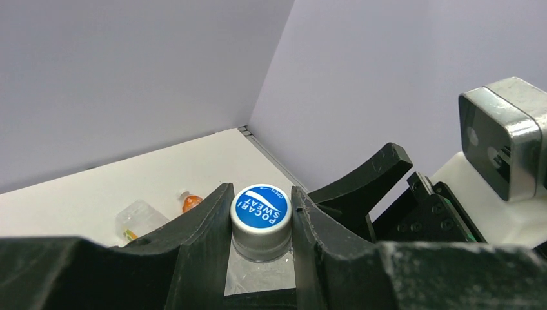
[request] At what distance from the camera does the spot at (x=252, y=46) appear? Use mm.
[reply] Approximately 921 millimetres
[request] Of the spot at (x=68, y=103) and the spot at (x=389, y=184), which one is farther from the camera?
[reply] The spot at (x=68, y=103)
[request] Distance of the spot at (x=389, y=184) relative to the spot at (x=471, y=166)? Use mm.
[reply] Approximately 42 millimetres
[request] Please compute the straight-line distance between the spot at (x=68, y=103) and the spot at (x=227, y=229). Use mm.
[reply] Approximately 686 millimetres
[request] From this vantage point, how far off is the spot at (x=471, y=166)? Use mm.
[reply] Approximately 140 millimetres
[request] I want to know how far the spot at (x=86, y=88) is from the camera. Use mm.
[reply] Approximately 629 millimetres
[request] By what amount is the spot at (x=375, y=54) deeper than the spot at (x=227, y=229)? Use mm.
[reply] Approximately 678 millimetres
